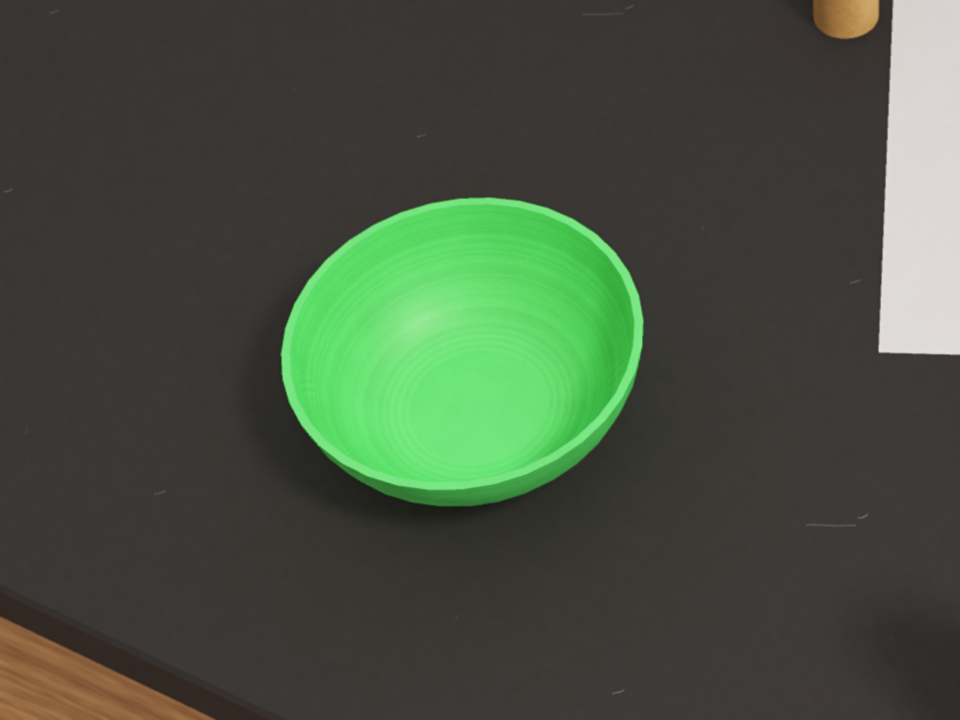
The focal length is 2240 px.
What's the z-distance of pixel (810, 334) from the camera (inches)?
33.6
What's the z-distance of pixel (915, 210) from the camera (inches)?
34.7
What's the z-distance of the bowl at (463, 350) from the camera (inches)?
34.1
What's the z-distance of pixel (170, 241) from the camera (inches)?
36.5
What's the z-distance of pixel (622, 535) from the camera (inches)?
31.9
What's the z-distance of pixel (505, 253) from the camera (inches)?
34.0
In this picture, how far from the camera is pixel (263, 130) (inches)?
37.7
